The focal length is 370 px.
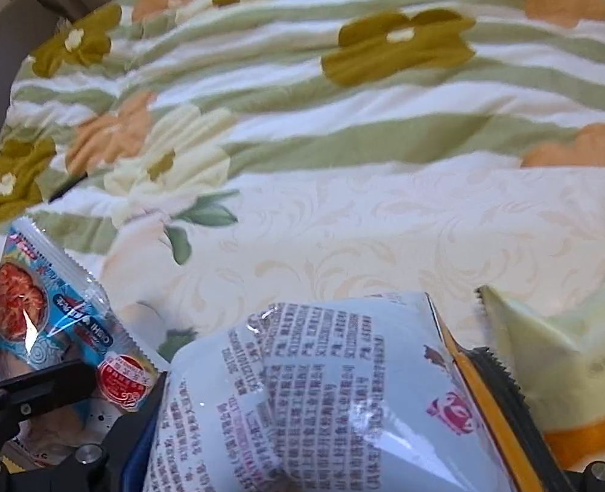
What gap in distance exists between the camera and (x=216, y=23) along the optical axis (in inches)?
26.89

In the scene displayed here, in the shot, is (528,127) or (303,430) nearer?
(303,430)

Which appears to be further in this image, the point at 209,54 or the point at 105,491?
the point at 209,54

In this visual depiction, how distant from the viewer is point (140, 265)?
24.5 cm

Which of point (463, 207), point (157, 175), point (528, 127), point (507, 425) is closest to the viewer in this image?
point (507, 425)

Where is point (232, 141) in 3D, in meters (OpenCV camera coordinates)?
(-0.105, -0.160, 0.543)

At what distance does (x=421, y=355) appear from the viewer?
0.237 feet

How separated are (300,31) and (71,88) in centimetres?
58.6

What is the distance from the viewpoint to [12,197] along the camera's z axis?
630 mm

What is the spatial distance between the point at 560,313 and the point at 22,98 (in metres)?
1.087

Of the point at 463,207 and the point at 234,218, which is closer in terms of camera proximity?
the point at 463,207

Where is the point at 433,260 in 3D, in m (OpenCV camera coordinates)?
(0.072, 0.007, 0.193)

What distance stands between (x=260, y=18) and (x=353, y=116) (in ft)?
1.203

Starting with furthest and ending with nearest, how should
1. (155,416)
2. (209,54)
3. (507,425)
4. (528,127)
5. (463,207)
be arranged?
(209,54), (528,127), (463,207), (155,416), (507,425)

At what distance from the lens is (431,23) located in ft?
1.740

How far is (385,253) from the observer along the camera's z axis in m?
0.203

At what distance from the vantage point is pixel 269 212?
23.7 centimetres

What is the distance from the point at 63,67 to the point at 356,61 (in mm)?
769

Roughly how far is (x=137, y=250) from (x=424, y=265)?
195 millimetres

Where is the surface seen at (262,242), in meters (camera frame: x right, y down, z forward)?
(-0.025, -0.002, 0.227)

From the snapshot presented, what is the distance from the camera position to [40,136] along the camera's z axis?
0.687 meters

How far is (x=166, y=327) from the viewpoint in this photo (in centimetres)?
21.8

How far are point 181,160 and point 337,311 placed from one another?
544mm
